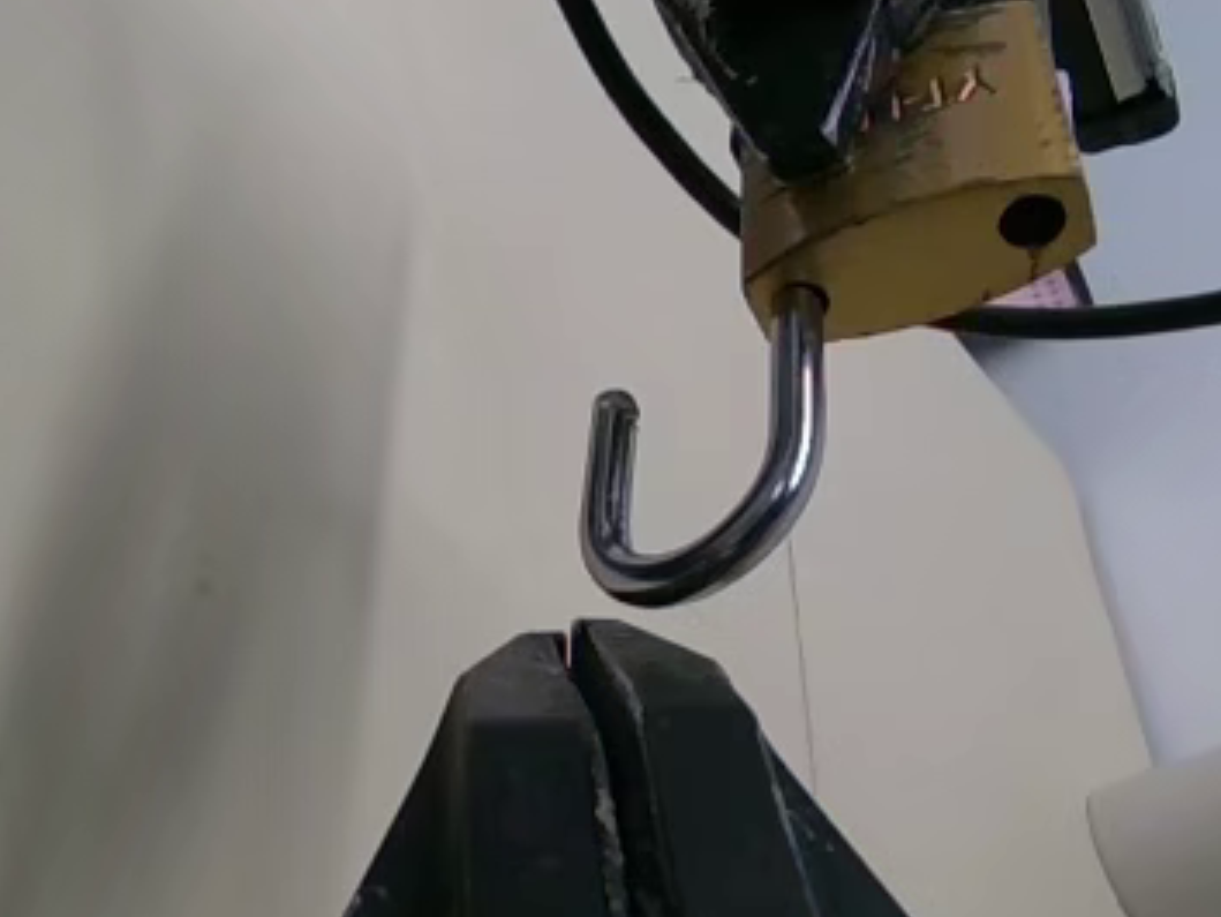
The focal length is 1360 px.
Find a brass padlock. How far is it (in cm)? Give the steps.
Location: (956, 202)
Endpoints: (741, 233), (1066, 125)
Size in pixels = √((1066 - 741)² + (233 - 125)²) = 342 px
True size ≈ 2.5 cm
Depth = focal length × true size / size in pixels = 1360 × 2.5 / 342 = 9.9 cm
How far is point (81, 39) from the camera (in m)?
0.303
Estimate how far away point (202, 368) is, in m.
0.284
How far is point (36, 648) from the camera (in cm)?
22.1
